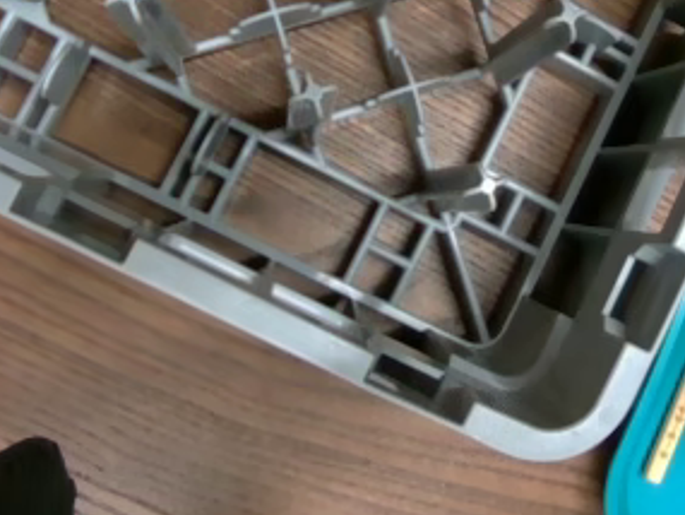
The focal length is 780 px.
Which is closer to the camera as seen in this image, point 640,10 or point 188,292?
point 188,292

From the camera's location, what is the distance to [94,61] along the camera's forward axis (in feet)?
0.941

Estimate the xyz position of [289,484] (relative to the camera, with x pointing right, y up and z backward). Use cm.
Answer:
(-1.9, -8.5, -30.6)

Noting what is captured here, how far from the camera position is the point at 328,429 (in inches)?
12.02

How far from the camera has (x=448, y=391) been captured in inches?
8.44

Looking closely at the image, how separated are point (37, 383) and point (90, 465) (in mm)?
35

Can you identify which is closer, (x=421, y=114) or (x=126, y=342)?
(x=421, y=114)

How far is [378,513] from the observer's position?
0.308 meters

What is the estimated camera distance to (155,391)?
301mm

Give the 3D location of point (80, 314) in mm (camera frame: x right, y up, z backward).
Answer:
(-93, -20, -298)

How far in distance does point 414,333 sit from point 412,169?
0.062 meters

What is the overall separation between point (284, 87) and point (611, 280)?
139 millimetres

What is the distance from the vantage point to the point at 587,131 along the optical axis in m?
0.296

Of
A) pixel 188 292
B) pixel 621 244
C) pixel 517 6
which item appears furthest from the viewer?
pixel 517 6

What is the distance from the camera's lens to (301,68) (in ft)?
0.963

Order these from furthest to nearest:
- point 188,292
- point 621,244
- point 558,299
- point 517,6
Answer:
point 517,6 > point 558,299 > point 621,244 > point 188,292

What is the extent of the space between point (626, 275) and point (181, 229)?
152 millimetres

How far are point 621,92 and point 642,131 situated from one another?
25mm

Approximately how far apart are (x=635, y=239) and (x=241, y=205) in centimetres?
14.1

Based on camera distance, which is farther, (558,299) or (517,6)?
(517,6)

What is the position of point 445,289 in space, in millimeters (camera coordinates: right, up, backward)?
(40, -12, -297)

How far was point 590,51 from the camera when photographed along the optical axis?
0.283 metres

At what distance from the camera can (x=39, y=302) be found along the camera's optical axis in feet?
0.975
